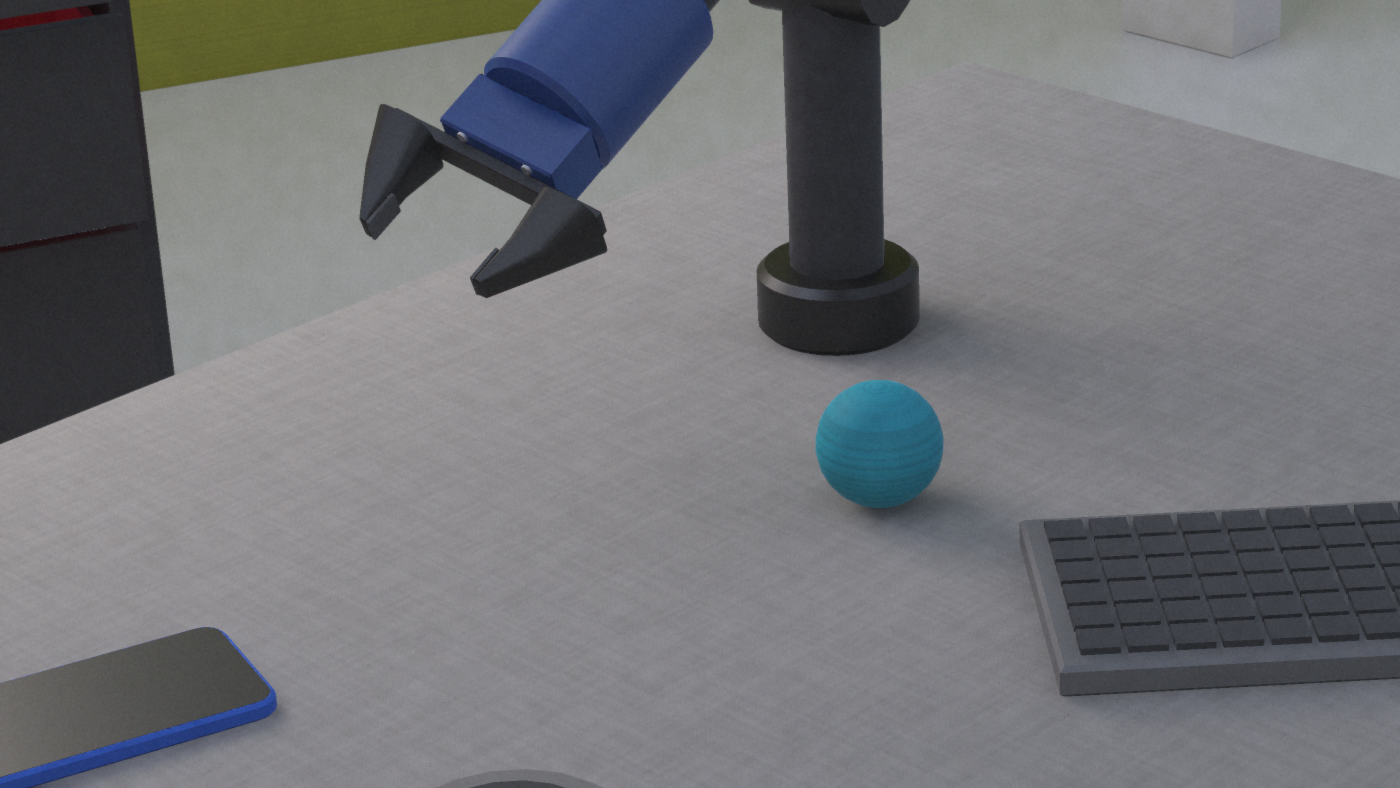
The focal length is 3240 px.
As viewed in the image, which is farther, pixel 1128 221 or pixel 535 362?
pixel 1128 221

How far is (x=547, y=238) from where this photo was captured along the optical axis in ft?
4.22

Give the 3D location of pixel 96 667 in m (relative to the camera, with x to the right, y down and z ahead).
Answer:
(-0.246, 0.112, 1.320)

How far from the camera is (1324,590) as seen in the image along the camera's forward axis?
1319mm

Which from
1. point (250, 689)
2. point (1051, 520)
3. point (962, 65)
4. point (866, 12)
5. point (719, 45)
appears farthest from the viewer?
point (719, 45)

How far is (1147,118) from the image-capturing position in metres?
1.87

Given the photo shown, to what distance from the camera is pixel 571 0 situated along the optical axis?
4.347 ft

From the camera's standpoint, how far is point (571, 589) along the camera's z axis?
54.36 inches

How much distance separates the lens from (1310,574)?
4.364 ft

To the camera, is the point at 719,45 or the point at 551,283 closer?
the point at 551,283

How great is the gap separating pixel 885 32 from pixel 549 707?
2.97 meters

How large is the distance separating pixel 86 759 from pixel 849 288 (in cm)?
48.4

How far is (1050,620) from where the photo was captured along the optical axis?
4.303 ft

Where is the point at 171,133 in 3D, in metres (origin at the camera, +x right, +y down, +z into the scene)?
(-0.645, -0.318, 3.952)

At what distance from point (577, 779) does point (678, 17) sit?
323mm

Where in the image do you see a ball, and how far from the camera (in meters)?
[879, 443], 1.403 meters

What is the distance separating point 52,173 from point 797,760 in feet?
3.73

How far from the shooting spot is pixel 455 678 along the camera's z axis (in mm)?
1316
